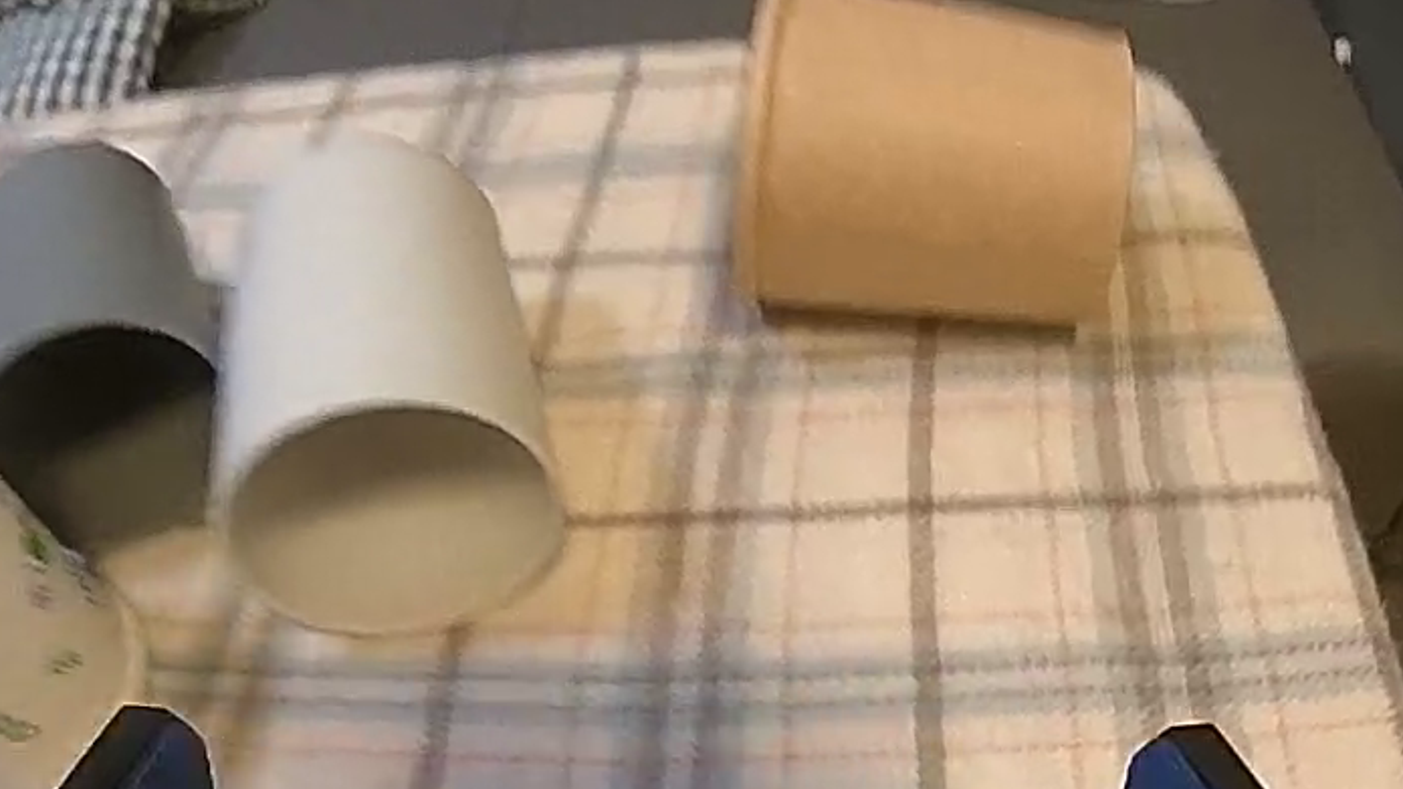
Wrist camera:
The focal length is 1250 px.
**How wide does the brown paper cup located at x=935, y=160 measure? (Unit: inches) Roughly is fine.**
3 in.

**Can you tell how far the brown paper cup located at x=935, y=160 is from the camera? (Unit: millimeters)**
261 mm.

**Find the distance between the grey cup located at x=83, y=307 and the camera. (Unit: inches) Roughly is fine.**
10 in.

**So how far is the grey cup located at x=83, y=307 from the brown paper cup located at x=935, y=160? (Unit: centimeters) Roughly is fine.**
19 cm.

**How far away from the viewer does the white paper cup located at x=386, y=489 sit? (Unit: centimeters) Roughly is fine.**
27 cm.

